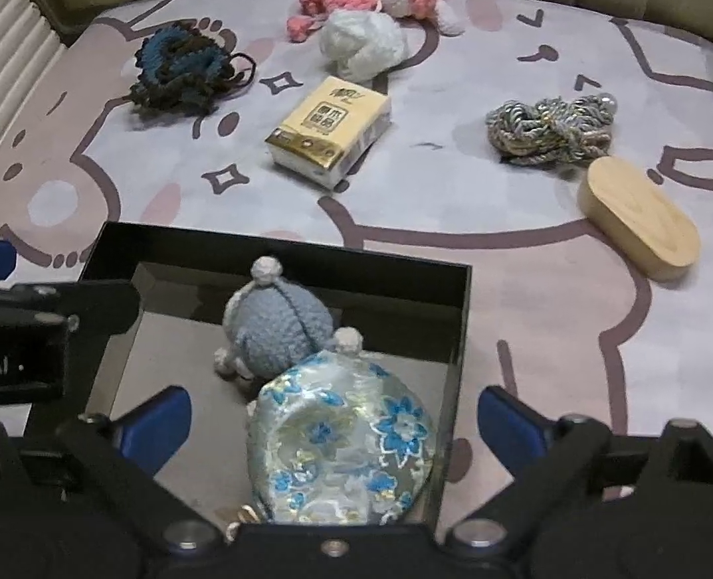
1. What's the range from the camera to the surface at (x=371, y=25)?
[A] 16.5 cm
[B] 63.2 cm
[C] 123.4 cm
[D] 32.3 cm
[D] 32.3 cm
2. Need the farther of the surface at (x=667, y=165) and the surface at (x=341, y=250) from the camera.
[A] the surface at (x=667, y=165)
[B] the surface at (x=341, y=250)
[A] the surface at (x=667, y=165)
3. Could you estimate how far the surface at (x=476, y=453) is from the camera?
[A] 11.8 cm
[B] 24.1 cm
[B] 24.1 cm
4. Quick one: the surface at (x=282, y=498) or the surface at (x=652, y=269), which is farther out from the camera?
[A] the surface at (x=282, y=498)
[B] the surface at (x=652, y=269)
[B] the surface at (x=652, y=269)
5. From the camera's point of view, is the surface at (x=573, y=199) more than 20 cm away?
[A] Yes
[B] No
[A] Yes
